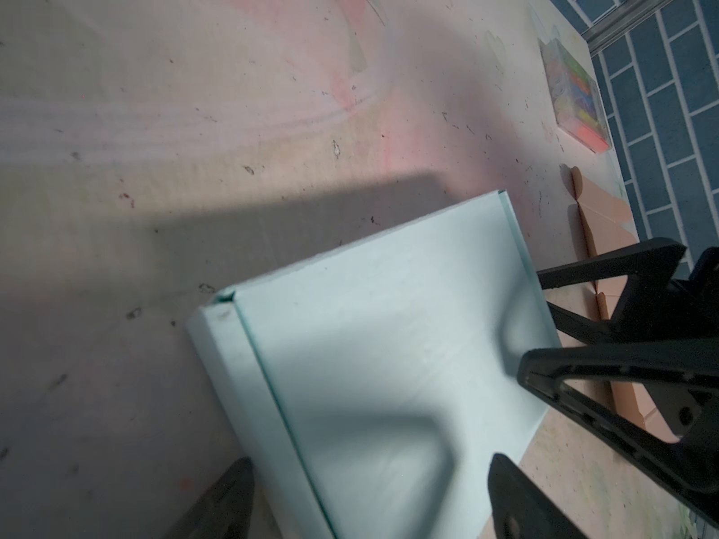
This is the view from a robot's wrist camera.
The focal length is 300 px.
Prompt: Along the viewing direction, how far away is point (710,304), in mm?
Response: 132 mm or so.

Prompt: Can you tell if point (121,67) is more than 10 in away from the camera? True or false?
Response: False

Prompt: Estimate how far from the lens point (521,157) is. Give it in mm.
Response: It's about 290 mm away.

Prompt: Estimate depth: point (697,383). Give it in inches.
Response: Roughly 3.5 in from the viewpoint.

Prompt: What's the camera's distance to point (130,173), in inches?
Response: Looks like 4.1 in.

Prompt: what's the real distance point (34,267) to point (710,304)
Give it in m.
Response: That's roughly 0.254 m.

